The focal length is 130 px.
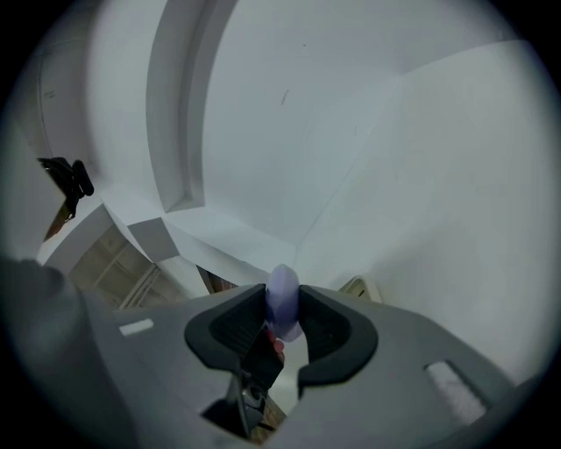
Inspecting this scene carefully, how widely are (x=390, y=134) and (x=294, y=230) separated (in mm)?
518

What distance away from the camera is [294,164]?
442 millimetres

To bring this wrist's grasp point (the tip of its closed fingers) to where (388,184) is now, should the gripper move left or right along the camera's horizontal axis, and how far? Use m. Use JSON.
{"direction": "right", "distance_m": 0.207}

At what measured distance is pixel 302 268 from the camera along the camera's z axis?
1.557 feet

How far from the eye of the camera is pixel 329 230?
40.2cm

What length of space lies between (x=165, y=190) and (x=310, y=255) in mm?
727

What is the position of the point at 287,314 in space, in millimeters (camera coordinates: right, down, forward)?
(5, 72, 90)

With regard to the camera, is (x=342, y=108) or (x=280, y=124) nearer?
(x=342, y=108)

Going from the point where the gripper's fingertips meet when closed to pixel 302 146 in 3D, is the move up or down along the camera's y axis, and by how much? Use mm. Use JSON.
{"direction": "up", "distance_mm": 301}

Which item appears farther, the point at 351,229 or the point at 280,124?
the point at 280,124

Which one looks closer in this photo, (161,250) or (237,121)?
(237,121)

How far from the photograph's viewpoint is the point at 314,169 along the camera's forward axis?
0.437 meters

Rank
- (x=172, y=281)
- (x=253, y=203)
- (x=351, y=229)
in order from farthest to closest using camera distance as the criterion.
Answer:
(x=172, y=281) > (x=253, y=203) > (x=351, y=229)

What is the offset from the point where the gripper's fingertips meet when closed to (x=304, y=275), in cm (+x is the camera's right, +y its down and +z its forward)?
(8.6, 13.1, 32.0)

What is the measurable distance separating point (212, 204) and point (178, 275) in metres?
1.872

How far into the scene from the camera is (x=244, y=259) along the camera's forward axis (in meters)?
0.553

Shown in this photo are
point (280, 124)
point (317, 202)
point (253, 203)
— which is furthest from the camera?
point (253, 203)

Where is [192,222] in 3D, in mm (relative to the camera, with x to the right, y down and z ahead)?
(-448, 3, 593)

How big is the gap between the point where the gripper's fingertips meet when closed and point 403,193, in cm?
22.8

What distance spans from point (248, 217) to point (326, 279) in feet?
1.598

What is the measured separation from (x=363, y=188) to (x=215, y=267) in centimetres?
81.6

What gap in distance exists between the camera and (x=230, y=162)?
19.37 inches

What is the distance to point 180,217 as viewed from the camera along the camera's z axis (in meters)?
0.589

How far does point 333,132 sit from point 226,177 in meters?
0.452

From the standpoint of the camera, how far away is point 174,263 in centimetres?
128.3

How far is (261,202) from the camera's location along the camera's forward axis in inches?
22.79

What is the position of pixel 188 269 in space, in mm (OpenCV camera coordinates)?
(-996, 517, 1210)
